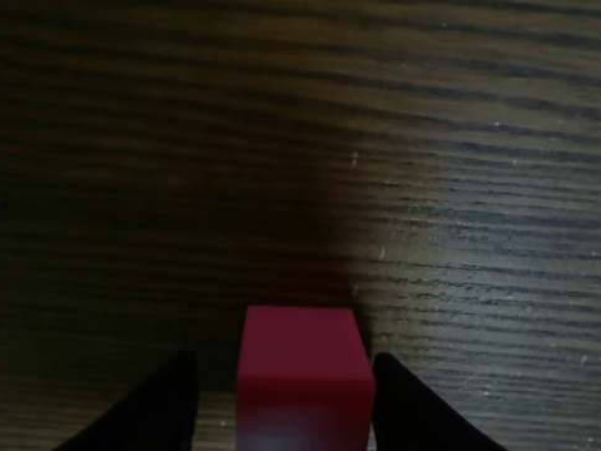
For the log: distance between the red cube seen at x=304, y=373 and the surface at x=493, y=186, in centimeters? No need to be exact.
6

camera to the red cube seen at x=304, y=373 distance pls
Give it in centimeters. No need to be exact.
8

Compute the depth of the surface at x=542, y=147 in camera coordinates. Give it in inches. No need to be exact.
4

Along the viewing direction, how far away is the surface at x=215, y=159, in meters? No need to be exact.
0.09

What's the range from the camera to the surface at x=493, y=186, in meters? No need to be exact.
0.09

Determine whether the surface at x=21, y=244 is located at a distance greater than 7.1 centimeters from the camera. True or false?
True

